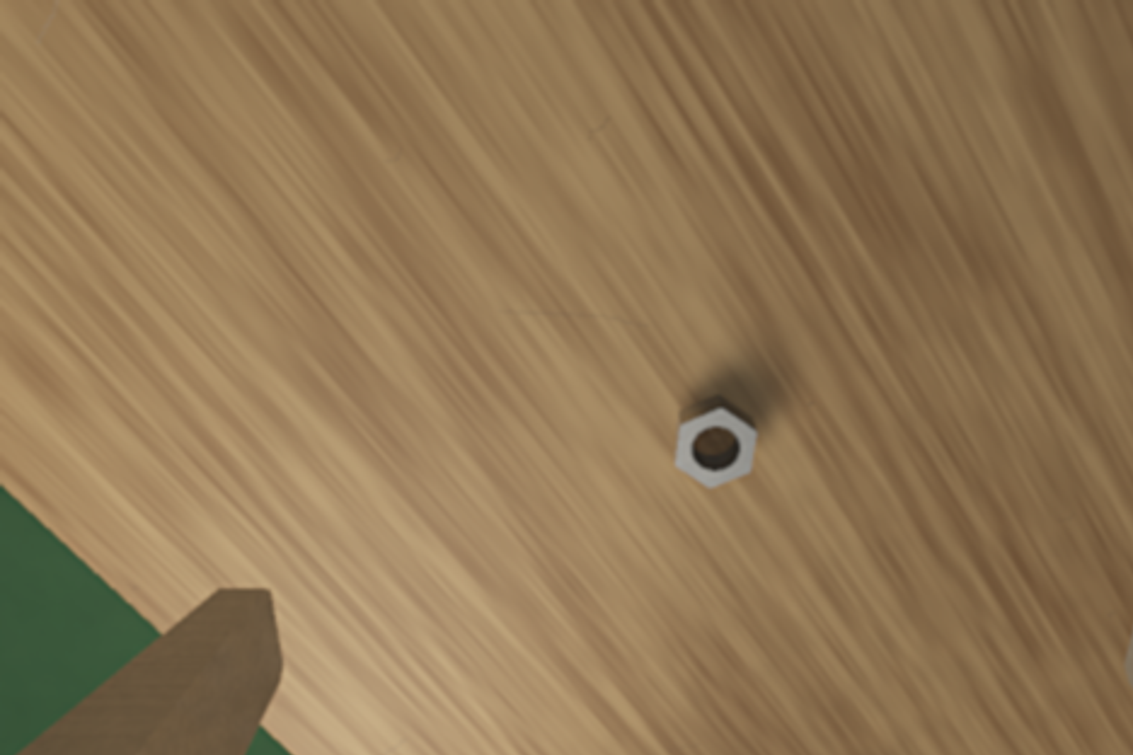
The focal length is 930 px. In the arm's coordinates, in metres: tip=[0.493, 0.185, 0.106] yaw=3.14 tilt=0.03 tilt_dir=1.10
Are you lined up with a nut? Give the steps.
Nut: pixel (722, 460)
Going straight down, the gripper lands at: (666, 304)
Offset right in the image ≈ 0.016 m
Offset up in the image ≈ -0.040 m
Image right, in the arm's axes = (cos(yaw), sin(yaw)) = (cos(3.14), sin(3.14)) = (-1.000, 0.002)
Image up, in the arm's axes = (-sin(yaw), cos(yaw)) = (-0.002, -1.000)
Move = offset right × image right + offset up × image up = 0.016 × (-1.000, 0.002) + (-0.040) × (-0.002, -1.000) = (-0.016, 0.040) m
Target = tip + move = (0.493, 0.185) + (-0.016, 0.040) = (0.477, 0.225) m
Length of the move = √((-0.016)² + 0.040²) = 0.043 m
Lined up (within 0.02 m)? 0.043 ≥ 0.02, so no
